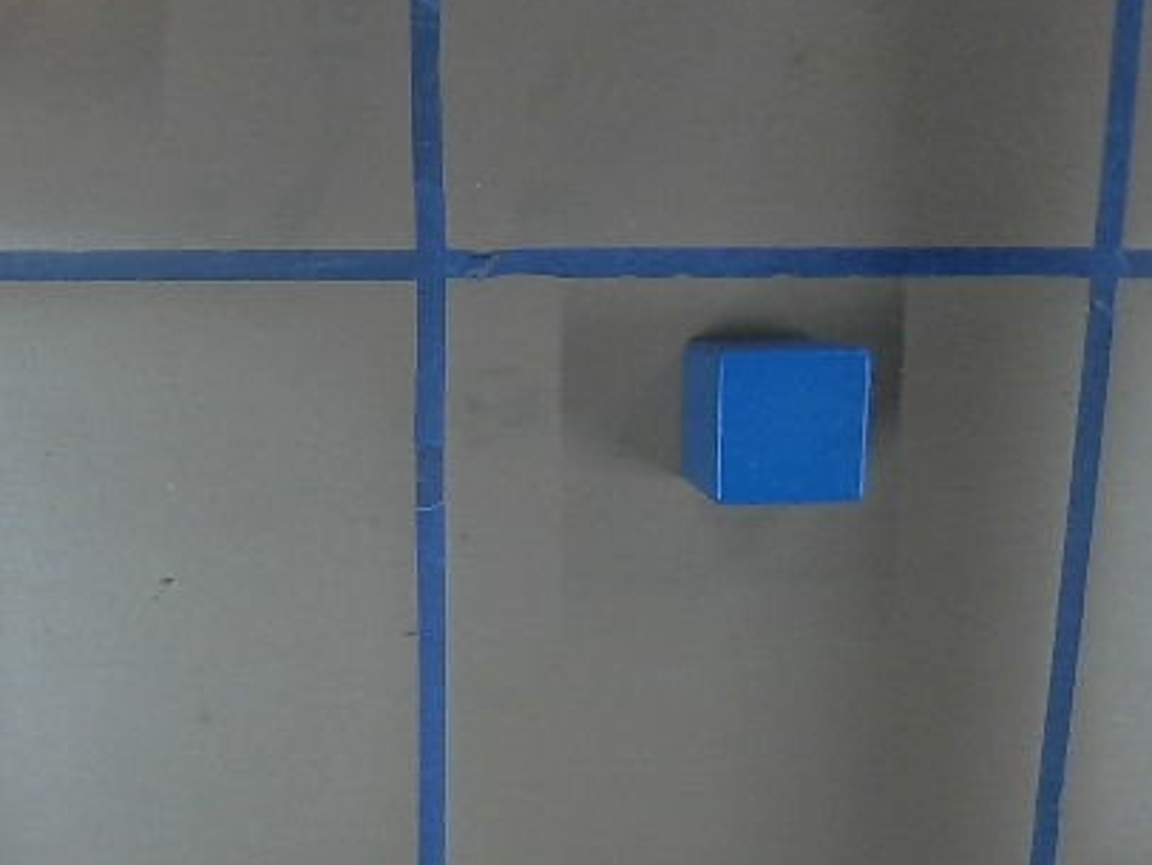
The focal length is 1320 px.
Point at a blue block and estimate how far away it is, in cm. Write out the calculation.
Position in the image: (778, 409)
Edge pixels: (685, 422), (866, 422)
Span in pixels = 866 − 685 = 181 px
Physical span ≈ 5.9 cm
Distance = focal length × physical span / span in pixels = 1320 × 5.9 / 181 = 43.0 cm
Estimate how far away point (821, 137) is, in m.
0.446
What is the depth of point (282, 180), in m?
0.439
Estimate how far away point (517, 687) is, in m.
0.483
